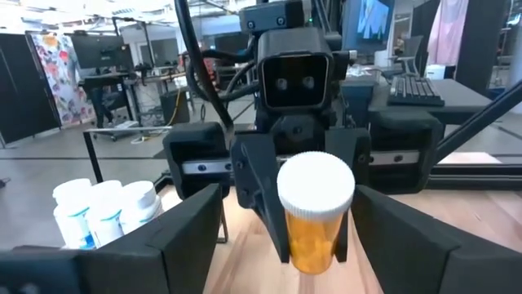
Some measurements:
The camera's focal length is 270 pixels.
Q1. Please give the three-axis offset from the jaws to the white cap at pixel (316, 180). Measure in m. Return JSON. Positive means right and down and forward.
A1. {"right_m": 0.008, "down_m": -0.013, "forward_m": -0.013}

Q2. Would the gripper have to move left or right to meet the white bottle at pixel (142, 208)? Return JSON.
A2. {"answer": "left"}

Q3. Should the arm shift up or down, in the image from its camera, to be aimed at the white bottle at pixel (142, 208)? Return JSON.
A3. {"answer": "down"}

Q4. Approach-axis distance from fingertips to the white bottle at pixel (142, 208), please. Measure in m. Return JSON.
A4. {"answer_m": 0.162}

